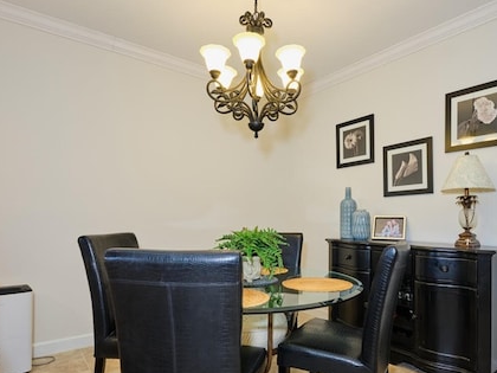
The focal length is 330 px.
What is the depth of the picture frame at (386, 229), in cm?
292.4
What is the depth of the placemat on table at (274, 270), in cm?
223.1
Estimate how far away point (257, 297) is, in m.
1.60
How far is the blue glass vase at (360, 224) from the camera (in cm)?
296.9
